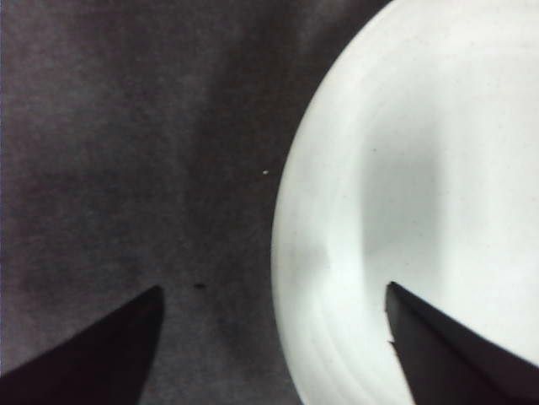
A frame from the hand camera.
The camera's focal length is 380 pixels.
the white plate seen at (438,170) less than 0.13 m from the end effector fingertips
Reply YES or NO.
YES.
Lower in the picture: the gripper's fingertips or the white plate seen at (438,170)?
The gripper's fingertips.
